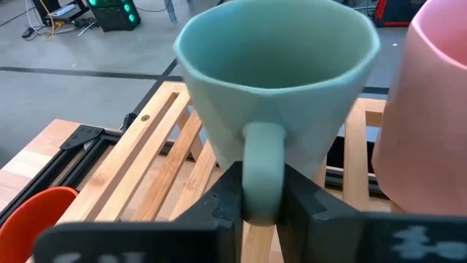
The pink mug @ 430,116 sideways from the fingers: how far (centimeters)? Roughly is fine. 6 to the right
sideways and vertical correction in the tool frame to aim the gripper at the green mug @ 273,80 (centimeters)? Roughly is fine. 1 to the right, then 3 up
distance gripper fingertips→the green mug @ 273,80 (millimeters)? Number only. 65
